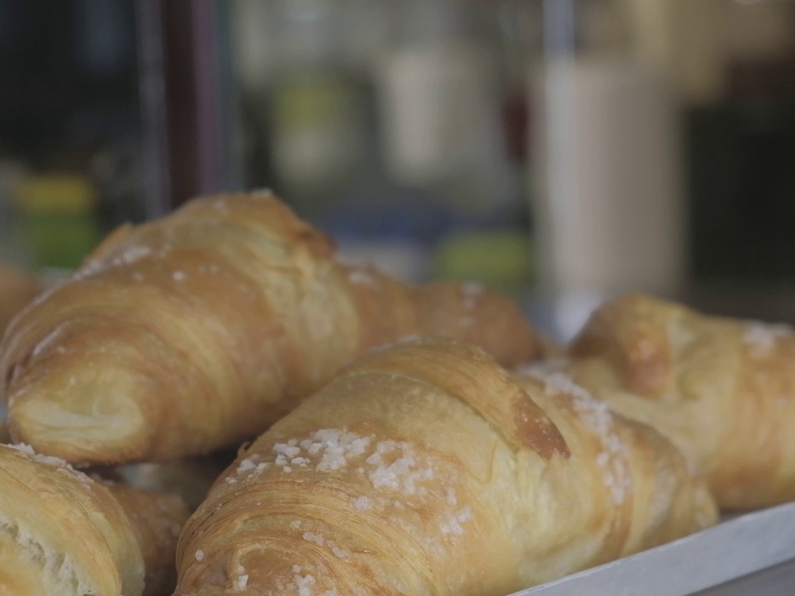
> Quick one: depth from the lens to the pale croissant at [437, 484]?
The camera is 42.3 cm from the pale croissant at [437, 484].
